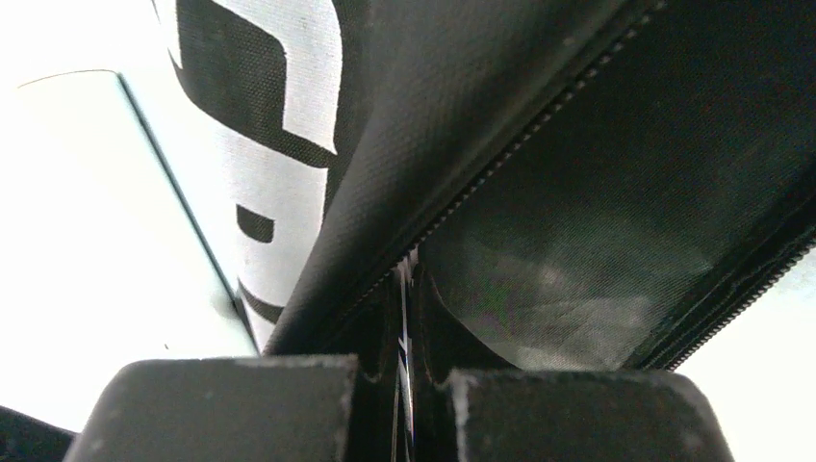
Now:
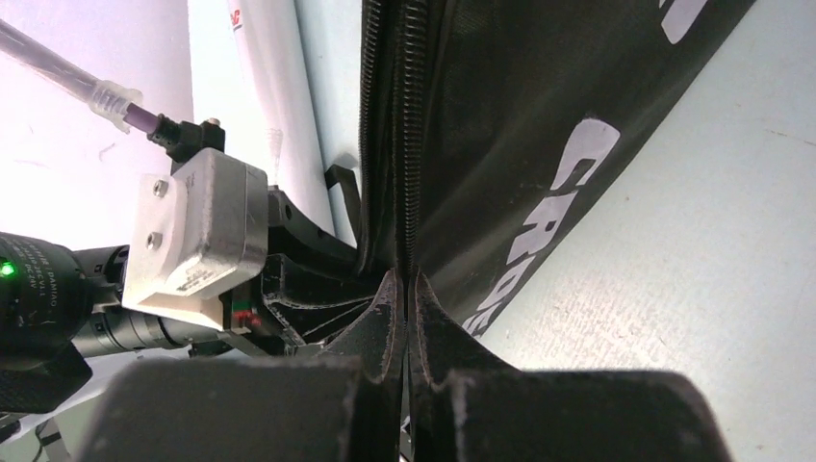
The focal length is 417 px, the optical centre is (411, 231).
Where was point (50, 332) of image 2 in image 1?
moved
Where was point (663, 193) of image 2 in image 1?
out of view
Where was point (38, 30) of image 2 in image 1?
out of view
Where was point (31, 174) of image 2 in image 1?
out of view
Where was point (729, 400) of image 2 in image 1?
out of view
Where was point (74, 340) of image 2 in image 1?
out of view
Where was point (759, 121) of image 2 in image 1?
out of view
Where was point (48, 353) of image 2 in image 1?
moved
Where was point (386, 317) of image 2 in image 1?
on the gripper
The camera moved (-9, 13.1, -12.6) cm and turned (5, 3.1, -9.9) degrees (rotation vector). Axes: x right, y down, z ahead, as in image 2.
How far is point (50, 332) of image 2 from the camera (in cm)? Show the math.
Same point in image 1: it moved, so can't triangulate
Estimated depth ≈ 16.7 cm
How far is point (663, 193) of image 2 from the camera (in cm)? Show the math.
Same point in image 1: out of view, so can't triangulate
Estimated depth ≈ 25.3 cm
